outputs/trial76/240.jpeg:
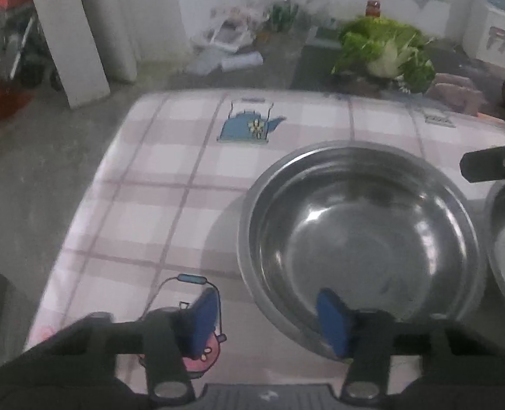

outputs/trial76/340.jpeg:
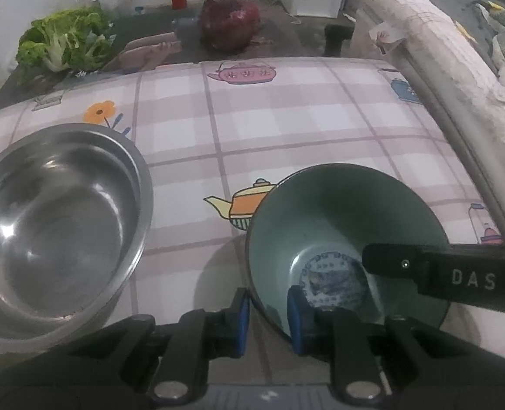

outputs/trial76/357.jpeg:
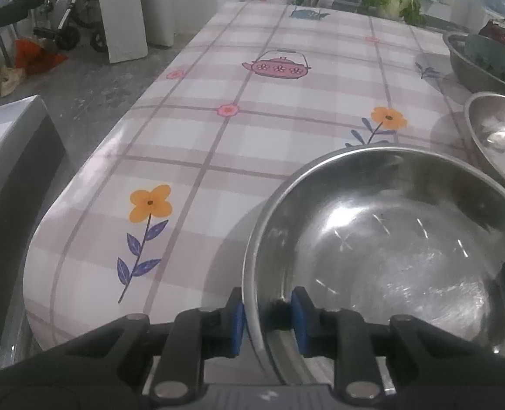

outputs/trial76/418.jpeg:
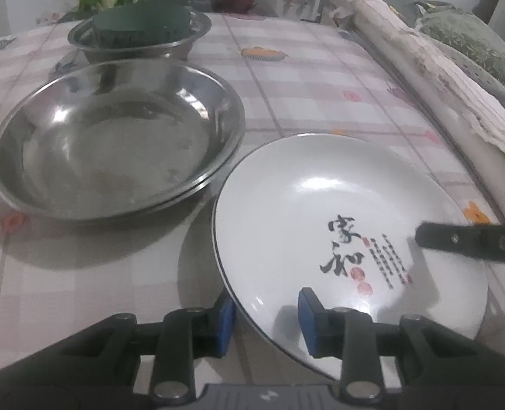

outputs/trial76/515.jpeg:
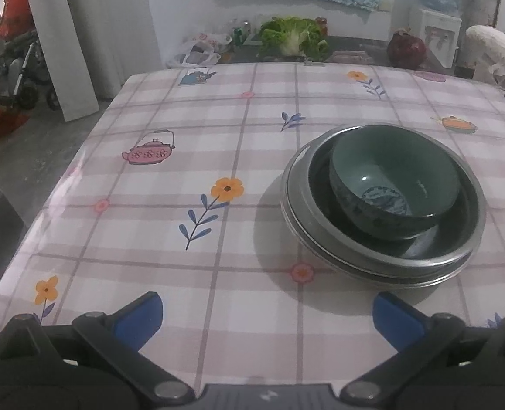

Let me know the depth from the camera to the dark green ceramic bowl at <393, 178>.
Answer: 0.298 metres
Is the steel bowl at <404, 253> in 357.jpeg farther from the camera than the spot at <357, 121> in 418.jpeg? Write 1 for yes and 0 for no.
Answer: 0
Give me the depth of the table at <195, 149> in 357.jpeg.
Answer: 0.253 metres
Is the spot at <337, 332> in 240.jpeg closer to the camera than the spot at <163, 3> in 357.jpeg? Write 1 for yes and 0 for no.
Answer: 1
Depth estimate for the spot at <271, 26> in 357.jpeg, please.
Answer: 0.433 metres
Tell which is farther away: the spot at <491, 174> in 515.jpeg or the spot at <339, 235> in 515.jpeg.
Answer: the spot at <491, 174> in 515.jpeg
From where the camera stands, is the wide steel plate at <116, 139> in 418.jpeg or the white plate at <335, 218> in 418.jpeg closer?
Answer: the white plate
